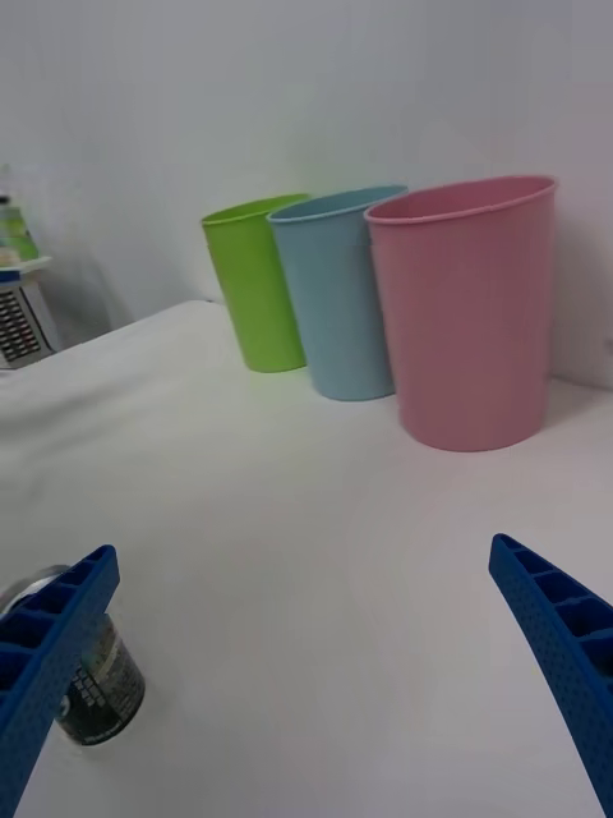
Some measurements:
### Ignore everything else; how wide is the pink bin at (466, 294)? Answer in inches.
approximately 5.7 inches

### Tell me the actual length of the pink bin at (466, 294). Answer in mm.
approximately 263 millimeters

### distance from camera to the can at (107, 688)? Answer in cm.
approximately 29.5 centimeters

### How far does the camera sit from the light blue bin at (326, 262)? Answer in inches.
approximately 20.9 inches

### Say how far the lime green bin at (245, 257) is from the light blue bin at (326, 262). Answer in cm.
approximately 16.5 centimeters

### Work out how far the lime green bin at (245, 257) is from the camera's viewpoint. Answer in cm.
approximately 65.5 centimeters

